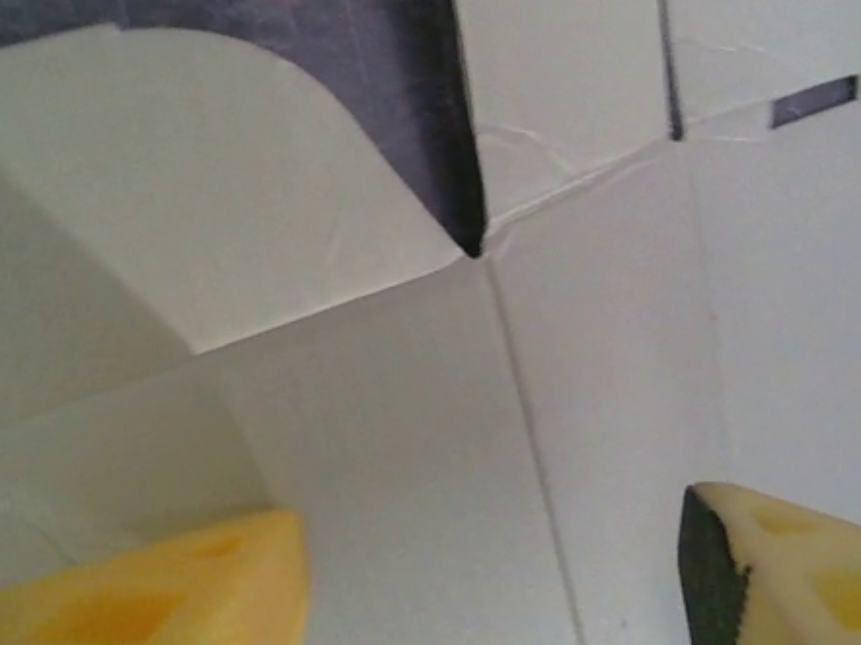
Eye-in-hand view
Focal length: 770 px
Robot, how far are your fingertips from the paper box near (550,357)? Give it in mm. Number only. 28
